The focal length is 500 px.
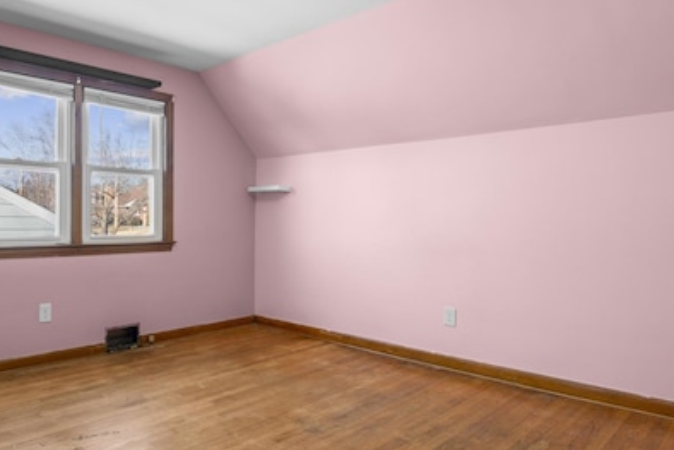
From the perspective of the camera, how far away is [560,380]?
10.9ft

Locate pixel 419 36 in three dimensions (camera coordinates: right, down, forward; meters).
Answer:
(0.49, -1.15, 3.17)

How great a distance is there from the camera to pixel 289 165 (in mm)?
4711

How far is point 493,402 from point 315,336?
1.78 meters

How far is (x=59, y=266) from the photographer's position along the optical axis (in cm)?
339

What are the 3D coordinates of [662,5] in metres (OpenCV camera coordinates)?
(1.49, -1.02, 2.58)

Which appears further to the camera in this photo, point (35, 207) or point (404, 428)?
point (35, 207)

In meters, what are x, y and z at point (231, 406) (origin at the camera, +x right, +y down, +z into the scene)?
(-0.60, 1.01, 2.75)

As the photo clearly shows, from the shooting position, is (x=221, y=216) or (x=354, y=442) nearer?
(x=354, y=442)

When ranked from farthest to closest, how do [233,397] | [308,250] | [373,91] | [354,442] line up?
1. [308,250]
2. [373,91]
3. [233,397]
4. [354,442]

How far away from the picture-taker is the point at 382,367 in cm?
370

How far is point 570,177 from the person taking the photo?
3.31 meters

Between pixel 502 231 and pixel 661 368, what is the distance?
1117 millimetres

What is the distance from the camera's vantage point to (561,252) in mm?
3339

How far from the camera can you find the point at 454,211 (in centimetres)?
376

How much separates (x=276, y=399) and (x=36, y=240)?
203 cm

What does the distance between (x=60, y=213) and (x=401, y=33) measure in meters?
2.67

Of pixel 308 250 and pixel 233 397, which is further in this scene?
pixel 308 250

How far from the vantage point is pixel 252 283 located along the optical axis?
4.95 metres

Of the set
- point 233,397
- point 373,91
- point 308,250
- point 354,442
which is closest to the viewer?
point 354,442

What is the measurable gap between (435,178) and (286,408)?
1996mm

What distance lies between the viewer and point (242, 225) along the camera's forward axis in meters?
4.81

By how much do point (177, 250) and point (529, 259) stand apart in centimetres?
271
